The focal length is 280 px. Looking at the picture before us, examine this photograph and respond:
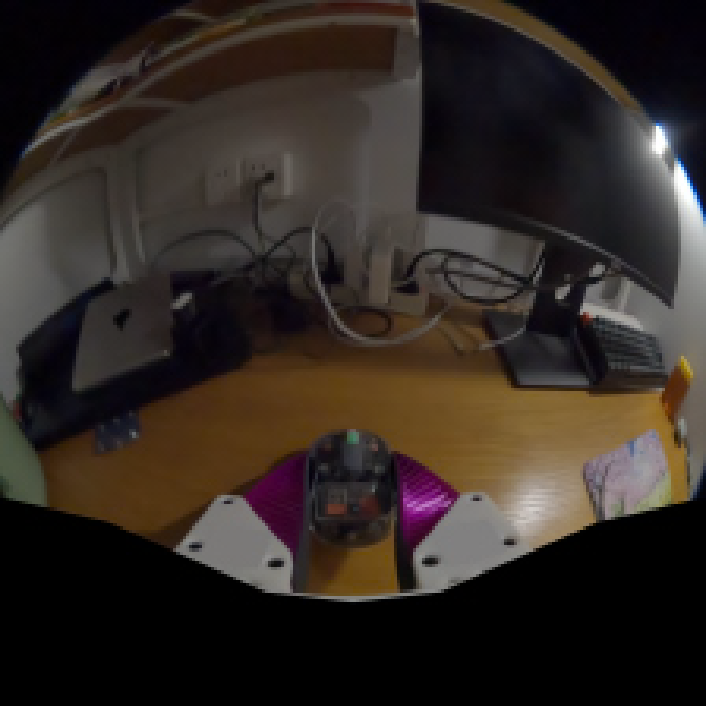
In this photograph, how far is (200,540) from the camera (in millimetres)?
63

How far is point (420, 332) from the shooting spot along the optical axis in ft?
1.304

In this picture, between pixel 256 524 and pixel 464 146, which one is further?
pixel 464 146

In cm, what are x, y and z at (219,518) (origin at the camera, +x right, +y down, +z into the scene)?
(-4.9, 6.1, 7.8)

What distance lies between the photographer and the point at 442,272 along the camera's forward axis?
462 millimetres

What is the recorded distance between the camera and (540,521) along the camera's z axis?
0.539 feet

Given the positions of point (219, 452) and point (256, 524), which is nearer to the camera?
point (256, 524)

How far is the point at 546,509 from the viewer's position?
0.567 ft

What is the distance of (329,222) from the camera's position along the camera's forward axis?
1.514 feet

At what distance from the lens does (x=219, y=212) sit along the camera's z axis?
46.7cm

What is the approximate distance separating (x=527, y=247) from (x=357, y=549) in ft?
1.923

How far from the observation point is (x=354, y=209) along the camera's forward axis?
44.6 centimetres

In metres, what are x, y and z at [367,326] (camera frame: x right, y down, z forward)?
(0.020, -0.038, 0.409)

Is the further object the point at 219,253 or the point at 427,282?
the point at 219,253

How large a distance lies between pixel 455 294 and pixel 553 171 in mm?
326

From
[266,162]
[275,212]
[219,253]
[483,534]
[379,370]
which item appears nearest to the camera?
[483,534]

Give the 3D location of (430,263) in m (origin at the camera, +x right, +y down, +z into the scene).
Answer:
(0.142, -0.165, 0.481)

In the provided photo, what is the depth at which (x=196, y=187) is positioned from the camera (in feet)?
1.410

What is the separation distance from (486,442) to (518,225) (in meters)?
0.222

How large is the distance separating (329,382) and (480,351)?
22.0 cm

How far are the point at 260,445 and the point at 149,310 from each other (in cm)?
27.3

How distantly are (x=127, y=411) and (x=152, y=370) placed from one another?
2.44 inches

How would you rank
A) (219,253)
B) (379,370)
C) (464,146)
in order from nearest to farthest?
1. (464,146)
2. (379,370)
3. (219,253)
